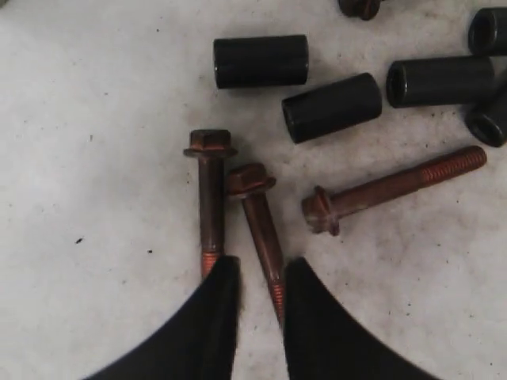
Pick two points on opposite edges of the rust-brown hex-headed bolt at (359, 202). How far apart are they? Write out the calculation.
True size: about 6.4 cm
Opposite edges: (305, 217), (458, 176)
Apparent size = sqrt((458 - 305)^2 + (217 - 176)^2) = 158 px
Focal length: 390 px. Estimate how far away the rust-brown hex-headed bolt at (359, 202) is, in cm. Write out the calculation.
Distance from the camera = focal length * true size / apparent size = 390 * 6.4 / 158 = 15.8 cm
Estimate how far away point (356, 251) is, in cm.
16.4
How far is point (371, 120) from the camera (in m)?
0.158
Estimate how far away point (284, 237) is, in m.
0.162
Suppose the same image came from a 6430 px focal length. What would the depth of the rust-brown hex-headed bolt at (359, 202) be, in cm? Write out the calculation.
Distance from the camera = focal length * true size / apparent size = 6430 * 6.4 / 158 = 260.5 cm
